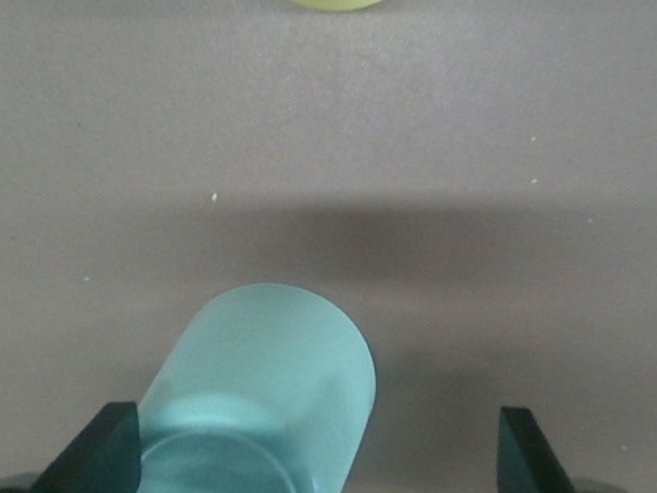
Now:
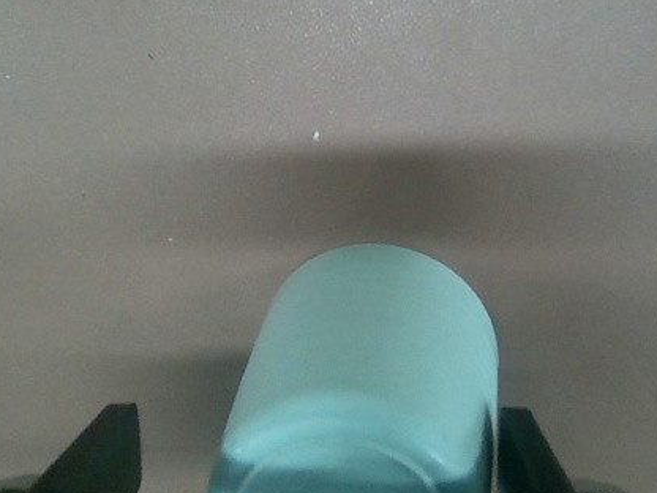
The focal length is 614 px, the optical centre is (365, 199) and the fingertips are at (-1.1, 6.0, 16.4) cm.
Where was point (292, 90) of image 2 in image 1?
[196, 158]
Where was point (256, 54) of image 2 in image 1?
[167, 127]
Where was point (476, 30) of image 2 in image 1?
[346, 118]
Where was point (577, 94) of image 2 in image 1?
[427, 172]
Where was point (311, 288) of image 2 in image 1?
[213, 316]
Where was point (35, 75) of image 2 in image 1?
out of view
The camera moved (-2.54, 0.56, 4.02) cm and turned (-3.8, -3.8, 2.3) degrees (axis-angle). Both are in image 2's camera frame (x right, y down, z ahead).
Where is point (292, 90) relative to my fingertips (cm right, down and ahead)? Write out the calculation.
Match in image 1: (196, 158)
Lens distortion: small
Without the rotation = (196, 158) rotated by (3.8, 3.8, -2.3) degrees = (236, 124)
Parallax in x = 236 - 292 = -56 px
Pixels from centre = 236 - 365 = -129 px
Depth = (focal length · move right - pixels from centre · move ahead) / parallax = (614 · (-2.54) - (-129) · 4.02) / (-56) = (-1559.56 - (-518.58)) / (-56) = -1040.98 / (-56) = 18.6 cm
Right of the camera = (x - centre x) · depth / focal length = (292 - 365) · 18.6 / 614 = -2.2 cm
Down from the camera = (y - centre y) · depth / focal length = (90 - 199) · 18.6 / 614 = -3.3 cm
From the fingertips = (right, down, depth) - fingertips = (-2.2, -3.3, 18.6) - (-1.1, 6.0, 16.4) = (-1.1, -9.3, 2.2) cm
Between the fingers? no
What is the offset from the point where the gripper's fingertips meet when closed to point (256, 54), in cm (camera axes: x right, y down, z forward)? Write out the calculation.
Match in image 1: (167, 127)
Lens distortion: small
Without the rotation = (167, 127) rotated by (3.8, 3.8, -2.3) degrees = (206, 94)
Parallax in x = 206 - 256 = -50 px
Pixels from centre = 206 - 365 = -159 px
Depth = (focal length · move right - pixels from centre · move ahead) / parallax = (614 · (-2.54) - (-159) · 4.02) / (-50) = (-1559.56 - (-639.18)) / (-50) = -920.38 / (-50) = 18.4 cm
Right of the camera = (x - centre x) · depth / focal length = (256 - 365) · 18.4 / 614 = -3.3 cm
Down from the camera = (y - centre y) · depth / focal length = (54 - 199) · 18.4 / 614 = -4.3 cm
From the fingertips = (right, down, depth) - fingertips = (-3.3, -4.3, 18.4) - (-1.1, 6.0, 16.4) = (-2.2, -10.3, 2.0) cm
Between the fingers? no
